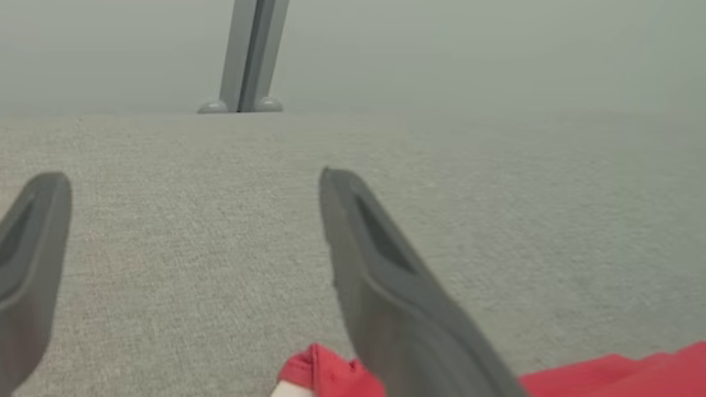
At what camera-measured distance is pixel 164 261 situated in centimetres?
28.0

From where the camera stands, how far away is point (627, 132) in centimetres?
59.9

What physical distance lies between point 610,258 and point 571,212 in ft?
0.144

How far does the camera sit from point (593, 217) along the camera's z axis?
16.54 inches

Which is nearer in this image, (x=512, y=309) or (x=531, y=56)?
(x=512, y=309)

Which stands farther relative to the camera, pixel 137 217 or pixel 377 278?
pixel 137 217

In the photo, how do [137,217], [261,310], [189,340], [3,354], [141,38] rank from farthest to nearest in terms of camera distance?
1. [141,38]
2. [137,217]
3. [261,310]
4. [189,340]
5. [3,354]

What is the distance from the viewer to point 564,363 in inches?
11.76

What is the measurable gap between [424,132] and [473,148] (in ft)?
0.116

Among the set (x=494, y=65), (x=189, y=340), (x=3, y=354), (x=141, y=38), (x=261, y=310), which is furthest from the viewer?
(x=494, y=65)

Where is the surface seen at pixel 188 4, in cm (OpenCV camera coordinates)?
(-17.7, -21.1, 66.5)

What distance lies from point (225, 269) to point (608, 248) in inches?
8.68

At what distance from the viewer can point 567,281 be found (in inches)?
13.79

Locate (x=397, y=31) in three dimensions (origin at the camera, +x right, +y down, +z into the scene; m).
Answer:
(0.057, -0.210, 0.820)

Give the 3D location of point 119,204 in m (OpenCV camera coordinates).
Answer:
(-0.115, 0.006, 0.307)

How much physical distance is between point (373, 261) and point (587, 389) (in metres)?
0.207

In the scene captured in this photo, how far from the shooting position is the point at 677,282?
0.378m

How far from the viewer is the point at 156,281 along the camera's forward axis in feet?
0.876

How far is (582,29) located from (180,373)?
0.868m

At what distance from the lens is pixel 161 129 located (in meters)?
0.397

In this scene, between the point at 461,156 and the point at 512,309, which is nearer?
the point at 512,309

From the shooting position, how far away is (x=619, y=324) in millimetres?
333

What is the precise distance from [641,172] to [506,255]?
0.676 feet
